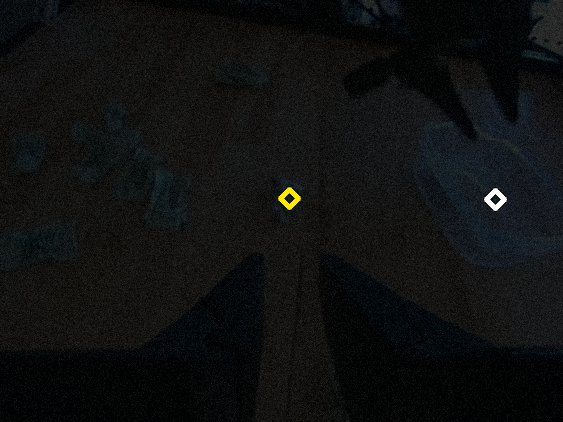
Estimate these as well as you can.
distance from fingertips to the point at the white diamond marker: 33.4 centimetres
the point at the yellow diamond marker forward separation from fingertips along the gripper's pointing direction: 21.1 centimetres
